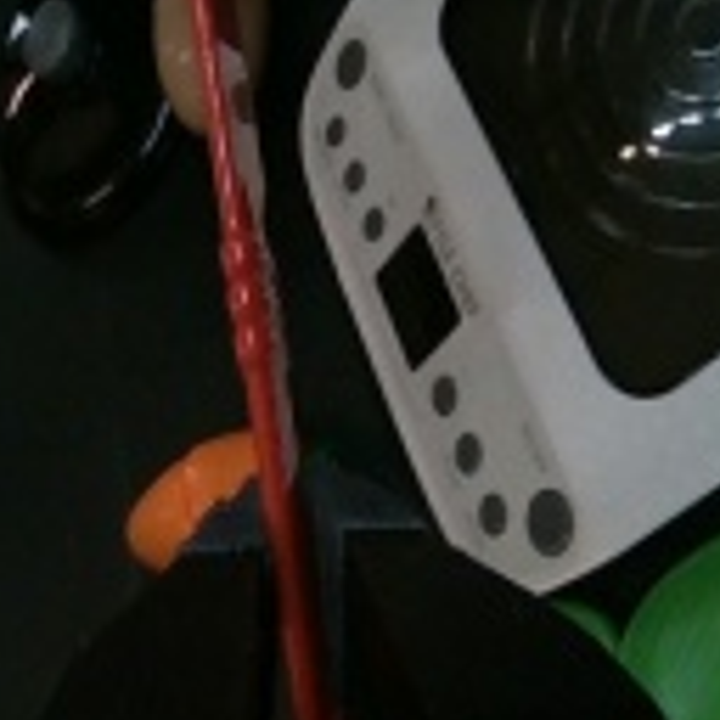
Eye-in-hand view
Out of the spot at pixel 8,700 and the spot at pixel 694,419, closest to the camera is the spot at pixel 694,419.
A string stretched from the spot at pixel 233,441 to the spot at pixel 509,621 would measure 19.2 cm.
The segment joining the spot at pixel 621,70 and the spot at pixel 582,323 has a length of 5.2 cm.
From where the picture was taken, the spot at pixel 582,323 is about 23.4 cm away.
